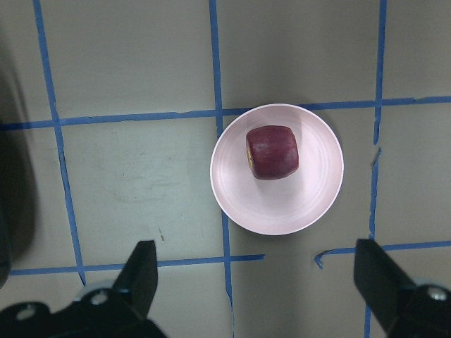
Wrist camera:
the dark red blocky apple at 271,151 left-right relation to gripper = right
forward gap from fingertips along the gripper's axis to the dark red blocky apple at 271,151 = 273 millimetres
